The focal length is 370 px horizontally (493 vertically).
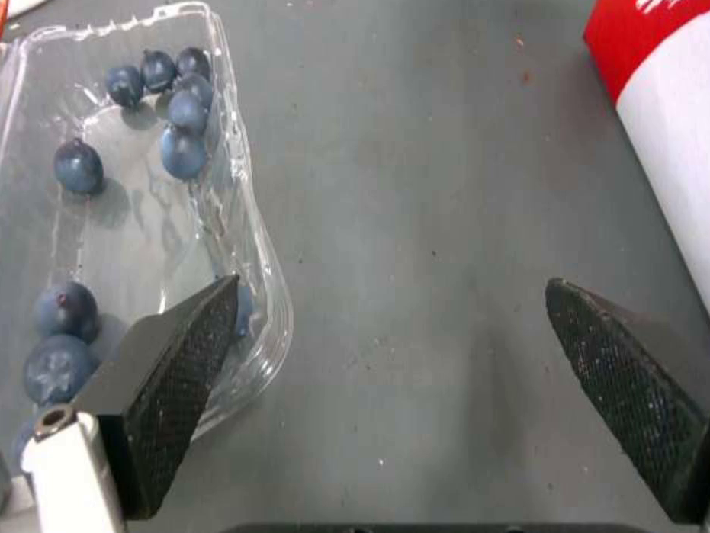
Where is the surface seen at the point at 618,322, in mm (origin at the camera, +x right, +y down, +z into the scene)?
(65, 10, 89)

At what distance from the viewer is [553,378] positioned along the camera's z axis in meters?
0.143

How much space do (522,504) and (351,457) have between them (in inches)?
2.31

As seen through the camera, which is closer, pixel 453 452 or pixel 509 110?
pixel 453 452

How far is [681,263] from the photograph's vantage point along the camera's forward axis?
171 mm

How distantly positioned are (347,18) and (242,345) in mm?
220

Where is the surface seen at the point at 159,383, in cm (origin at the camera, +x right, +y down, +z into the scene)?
(-4.0, 1.8, 7.4)

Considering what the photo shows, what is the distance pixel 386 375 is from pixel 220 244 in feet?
0.295

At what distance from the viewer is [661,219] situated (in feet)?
0.605

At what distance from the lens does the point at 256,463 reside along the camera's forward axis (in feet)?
0.418

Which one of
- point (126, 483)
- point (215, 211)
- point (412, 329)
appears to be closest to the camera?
point (126, 483)

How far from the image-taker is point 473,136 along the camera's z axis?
0.216 m

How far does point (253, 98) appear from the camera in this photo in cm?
23.0

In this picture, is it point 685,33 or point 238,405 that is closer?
point 238,405

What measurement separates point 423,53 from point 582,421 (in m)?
0.204

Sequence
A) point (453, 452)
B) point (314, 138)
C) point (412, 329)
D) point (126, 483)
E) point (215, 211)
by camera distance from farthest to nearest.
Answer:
point (314, 138), point (215, 211), point (412, 329), point (453, 452), point (126, 483)

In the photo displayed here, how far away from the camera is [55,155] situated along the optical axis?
18.0 centimetres

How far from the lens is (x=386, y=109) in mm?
228

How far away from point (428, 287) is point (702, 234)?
11.5 cm

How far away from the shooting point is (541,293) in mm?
163

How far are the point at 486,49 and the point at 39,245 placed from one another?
0.283m

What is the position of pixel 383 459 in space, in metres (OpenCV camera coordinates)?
(0.010, 0.051, 0.128)

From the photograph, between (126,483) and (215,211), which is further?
(215,211)
